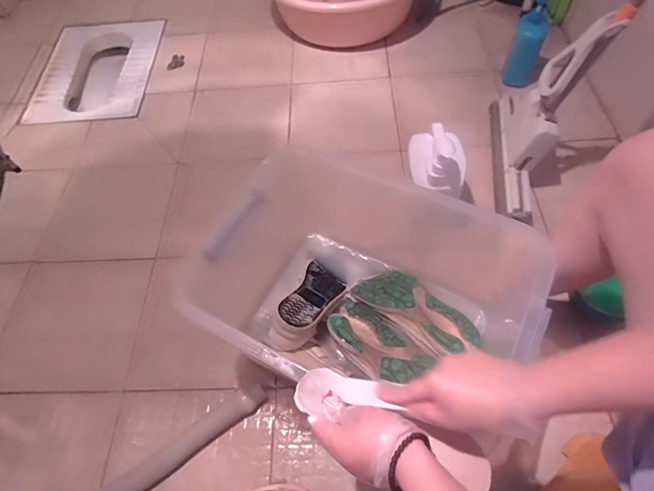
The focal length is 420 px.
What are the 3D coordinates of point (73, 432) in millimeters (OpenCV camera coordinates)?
(-547, 404, 902)

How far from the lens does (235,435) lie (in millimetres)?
805

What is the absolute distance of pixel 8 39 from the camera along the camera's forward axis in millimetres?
1434

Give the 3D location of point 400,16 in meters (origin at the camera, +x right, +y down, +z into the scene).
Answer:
(0.220, -0.679, 1.242)

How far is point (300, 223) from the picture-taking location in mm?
926

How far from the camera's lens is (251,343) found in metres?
0.54

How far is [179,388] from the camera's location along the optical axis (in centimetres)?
82.2

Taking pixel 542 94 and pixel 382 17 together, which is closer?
pixel 542 94

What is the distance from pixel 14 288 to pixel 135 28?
1.01 metres

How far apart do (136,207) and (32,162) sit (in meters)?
0.38

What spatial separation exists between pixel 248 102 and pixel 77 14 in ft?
2.68

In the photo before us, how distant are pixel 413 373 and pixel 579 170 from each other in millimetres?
692

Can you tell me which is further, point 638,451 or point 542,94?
point 542,94

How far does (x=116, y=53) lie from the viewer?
1457 millimetres

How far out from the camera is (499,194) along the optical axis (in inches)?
38.41

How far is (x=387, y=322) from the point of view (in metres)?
0.76

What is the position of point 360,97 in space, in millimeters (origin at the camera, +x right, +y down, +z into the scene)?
(97, -425, 1198)

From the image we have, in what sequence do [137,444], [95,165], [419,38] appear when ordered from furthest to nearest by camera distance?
1. [419,38]
2. [95,165]
3. [137,444]

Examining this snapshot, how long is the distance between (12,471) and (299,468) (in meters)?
0.57

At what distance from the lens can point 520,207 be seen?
0.90m

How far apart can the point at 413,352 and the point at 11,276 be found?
0.92m

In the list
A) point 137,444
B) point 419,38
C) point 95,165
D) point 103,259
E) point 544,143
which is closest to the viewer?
point 137,444

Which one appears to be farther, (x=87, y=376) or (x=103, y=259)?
(x=103, y=259)
